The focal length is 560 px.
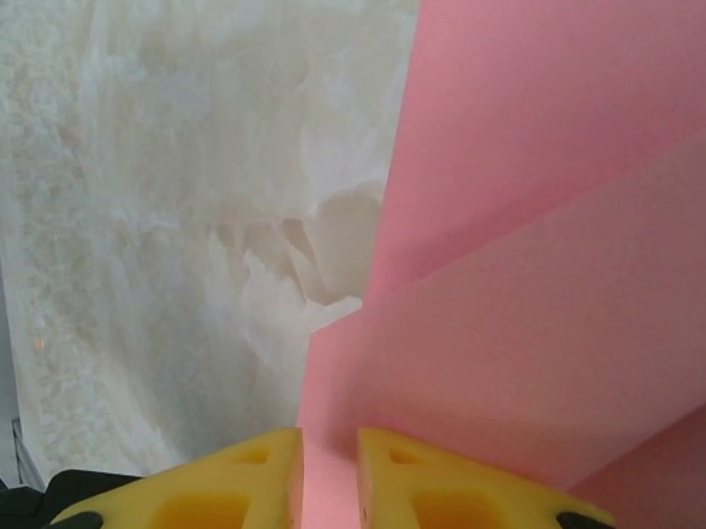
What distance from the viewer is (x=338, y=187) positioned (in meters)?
0.122

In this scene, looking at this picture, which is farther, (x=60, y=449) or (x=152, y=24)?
(x=60, y=449)

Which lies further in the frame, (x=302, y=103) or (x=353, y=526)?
(x=302, y=103)

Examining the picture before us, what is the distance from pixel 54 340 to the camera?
368 millimetres

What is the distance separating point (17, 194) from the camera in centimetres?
39.7

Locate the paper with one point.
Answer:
(555,309)

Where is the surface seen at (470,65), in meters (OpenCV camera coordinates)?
(0.020, -0.033, 0.092)

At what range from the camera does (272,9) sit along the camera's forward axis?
0.427 feet

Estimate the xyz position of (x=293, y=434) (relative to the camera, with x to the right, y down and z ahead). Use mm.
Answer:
(-9, 26, 86)

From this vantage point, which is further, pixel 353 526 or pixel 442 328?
pixel 353 526

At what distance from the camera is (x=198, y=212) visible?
0.176m

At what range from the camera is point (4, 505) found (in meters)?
0.142

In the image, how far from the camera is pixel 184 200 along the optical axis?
0.598 feet

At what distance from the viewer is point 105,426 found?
299 mm

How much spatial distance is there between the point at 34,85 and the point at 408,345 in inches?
12.70

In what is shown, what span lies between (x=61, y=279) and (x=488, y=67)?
0.315 m

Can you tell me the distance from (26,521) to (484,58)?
0.151 metres

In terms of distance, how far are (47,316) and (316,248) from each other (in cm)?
32.1
